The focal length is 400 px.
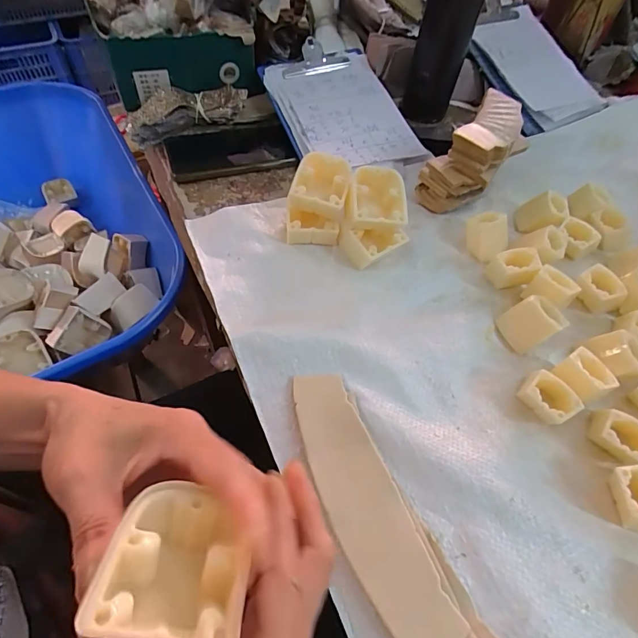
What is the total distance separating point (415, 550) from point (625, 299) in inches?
11.66

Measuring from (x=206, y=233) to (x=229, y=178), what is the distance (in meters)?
0.091

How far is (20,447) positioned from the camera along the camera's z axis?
22.6 centimetres

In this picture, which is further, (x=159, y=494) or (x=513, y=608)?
(x=513, y=608)

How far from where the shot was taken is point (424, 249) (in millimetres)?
414

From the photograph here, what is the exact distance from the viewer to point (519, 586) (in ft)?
0.841

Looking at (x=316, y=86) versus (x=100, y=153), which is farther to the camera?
(x=100, y=153)

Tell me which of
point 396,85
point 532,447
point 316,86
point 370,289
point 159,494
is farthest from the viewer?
point 396,85

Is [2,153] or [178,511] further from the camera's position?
[2,153]

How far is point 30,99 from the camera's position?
0.663 meters

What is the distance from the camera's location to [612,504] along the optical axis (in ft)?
0.971

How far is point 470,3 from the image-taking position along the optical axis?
468 mm

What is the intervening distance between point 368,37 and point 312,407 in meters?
0.507

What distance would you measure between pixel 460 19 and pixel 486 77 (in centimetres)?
13.6

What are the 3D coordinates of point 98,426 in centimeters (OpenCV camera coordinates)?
(-10.7, 5.2, 19.6)

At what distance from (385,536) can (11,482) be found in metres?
0.324

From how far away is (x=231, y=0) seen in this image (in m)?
0.496

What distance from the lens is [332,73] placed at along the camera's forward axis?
52.3 centimetres

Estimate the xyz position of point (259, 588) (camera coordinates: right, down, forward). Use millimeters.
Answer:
(-24, 108, 166)

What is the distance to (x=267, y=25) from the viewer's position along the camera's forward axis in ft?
1.599

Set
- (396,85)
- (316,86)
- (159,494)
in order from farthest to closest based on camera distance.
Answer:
(396,85)
(316,86)
(159,494)

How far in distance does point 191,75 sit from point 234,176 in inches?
6.14

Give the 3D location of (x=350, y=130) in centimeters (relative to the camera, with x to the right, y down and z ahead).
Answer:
(3.8, -22.7, 47.7)
